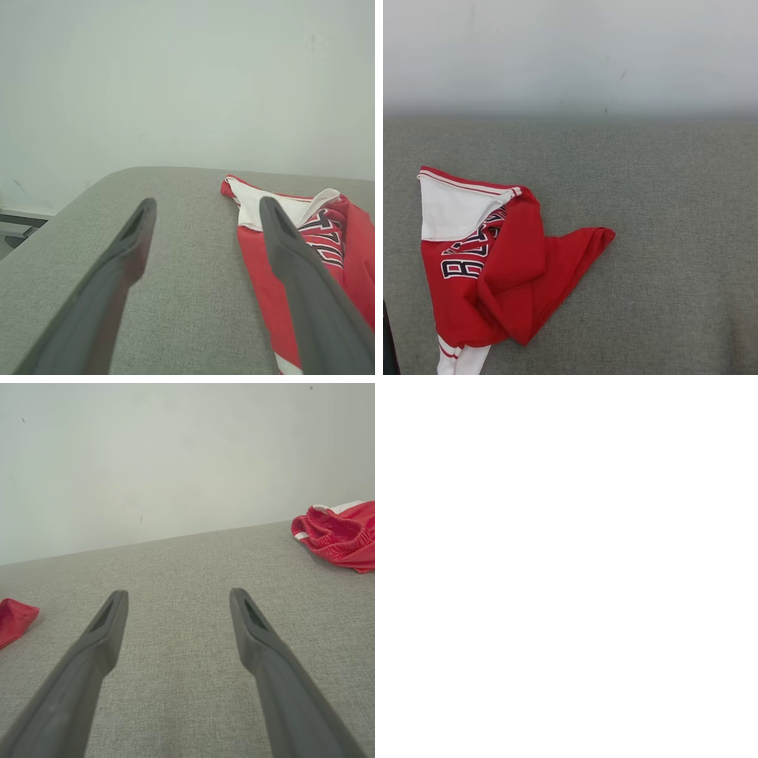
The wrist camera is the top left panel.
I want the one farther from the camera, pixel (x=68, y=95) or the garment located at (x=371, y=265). pixel (x=68, y=95)
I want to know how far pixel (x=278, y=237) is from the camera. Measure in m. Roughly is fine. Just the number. 0.08
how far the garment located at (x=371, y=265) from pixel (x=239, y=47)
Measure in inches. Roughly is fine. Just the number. 20
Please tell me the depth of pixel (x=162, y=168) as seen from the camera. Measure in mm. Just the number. 528
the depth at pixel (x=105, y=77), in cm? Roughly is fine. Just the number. 65
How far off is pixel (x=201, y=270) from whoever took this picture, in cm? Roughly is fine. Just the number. 26
